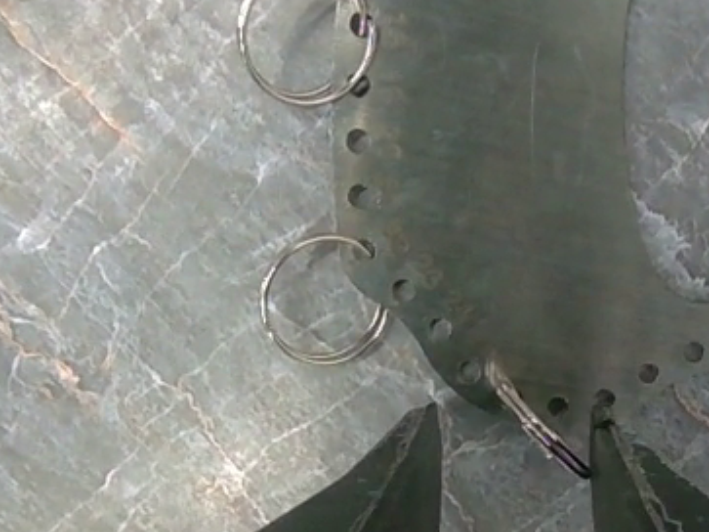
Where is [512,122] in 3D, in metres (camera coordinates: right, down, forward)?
(0.029, -0.026, 0.151)

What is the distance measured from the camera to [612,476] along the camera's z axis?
107 millimetres

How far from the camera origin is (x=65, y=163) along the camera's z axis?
160 millimetres

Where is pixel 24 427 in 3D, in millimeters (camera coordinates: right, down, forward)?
(-58, 30, 165)

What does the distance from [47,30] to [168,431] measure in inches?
2.83

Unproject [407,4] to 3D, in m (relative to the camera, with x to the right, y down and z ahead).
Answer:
(0.010, -0.045, 0.151)

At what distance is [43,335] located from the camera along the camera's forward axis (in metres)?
0.163

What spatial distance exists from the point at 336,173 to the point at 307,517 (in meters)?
0.074

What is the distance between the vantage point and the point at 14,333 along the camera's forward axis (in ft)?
0.536

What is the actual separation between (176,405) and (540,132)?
8.3cm

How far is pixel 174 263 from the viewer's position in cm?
16.0

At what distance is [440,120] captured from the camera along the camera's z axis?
0.500 feet

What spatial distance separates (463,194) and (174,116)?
0.052 meters

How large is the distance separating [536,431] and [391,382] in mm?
29

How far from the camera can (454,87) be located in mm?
152

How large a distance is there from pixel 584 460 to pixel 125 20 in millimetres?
113

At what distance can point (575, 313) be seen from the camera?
0.154 meters

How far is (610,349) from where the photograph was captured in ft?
0.505
